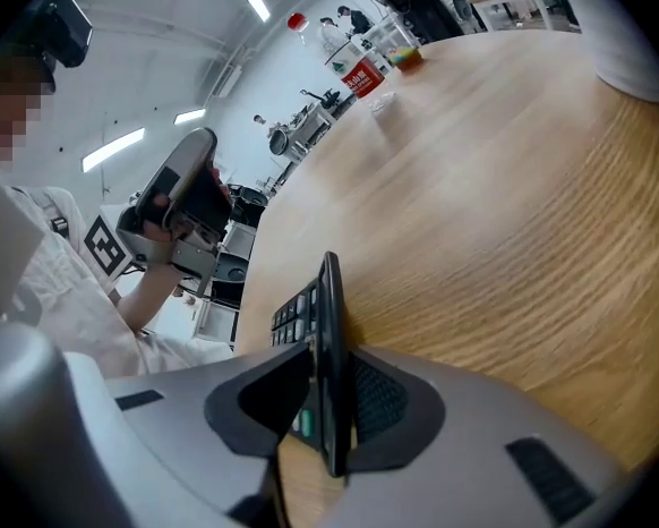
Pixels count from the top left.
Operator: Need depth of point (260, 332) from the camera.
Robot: Looking through the camera, point (260, 332) is about 9.2in away.
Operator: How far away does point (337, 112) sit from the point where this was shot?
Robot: The camera sees point (337, 112) at a depth of 130.2in.
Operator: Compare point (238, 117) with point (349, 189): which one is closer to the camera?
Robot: Depth-wise, of point (238, 117) and point (349, 189), the nearer is point (349, 189).
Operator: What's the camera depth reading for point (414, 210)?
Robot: The camera sees point (414, 210) at a depth of 4.7in.
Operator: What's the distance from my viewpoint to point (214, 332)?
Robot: Measured from the camera, point (214, 332) is 80.8in away.
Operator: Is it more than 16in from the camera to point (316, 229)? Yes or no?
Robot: No
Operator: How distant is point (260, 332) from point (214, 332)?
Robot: Point (214, 332) and point (260, 332) are 99.2in apart.
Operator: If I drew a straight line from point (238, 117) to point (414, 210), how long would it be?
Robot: Taking depth into account, point (238, 117) and point (414, 210) are 205.5in apart.
